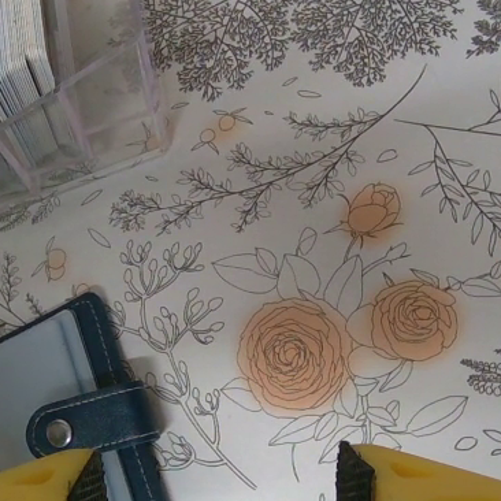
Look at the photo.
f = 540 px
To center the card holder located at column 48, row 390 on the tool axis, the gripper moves 66 millimetres left and 60 millimetres down.
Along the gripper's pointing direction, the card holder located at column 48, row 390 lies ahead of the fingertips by 100 millimetres.
